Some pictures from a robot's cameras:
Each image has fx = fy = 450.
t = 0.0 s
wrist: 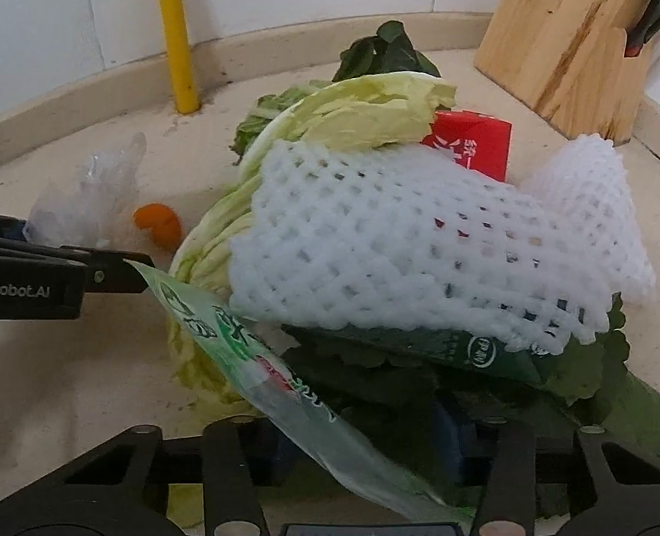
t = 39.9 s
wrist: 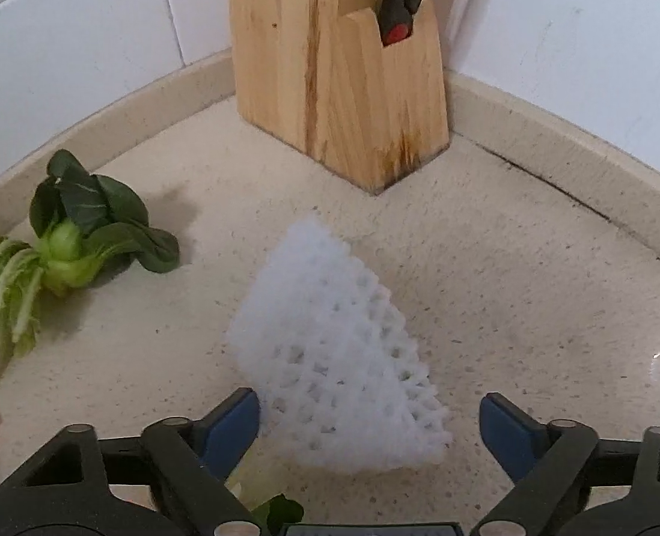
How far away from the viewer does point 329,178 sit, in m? 0.286 metres
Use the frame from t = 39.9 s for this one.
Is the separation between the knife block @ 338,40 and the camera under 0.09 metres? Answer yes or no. No
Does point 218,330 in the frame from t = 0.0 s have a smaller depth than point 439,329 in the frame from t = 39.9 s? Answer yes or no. Yes
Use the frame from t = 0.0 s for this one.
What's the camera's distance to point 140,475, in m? 0.070 metres
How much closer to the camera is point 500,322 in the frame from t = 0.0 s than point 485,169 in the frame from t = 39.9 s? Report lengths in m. 0.151 metres
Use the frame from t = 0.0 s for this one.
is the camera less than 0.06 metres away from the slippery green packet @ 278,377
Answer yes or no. No
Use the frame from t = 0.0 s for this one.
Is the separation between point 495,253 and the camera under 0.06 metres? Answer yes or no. No
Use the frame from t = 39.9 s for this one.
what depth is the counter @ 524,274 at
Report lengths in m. 0.219 metres
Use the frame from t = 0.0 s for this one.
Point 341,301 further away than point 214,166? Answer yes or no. No
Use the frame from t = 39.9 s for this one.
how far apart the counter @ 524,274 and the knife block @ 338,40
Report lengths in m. 0.156 metres
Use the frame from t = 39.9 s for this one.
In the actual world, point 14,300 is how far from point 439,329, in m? 0.222 metres
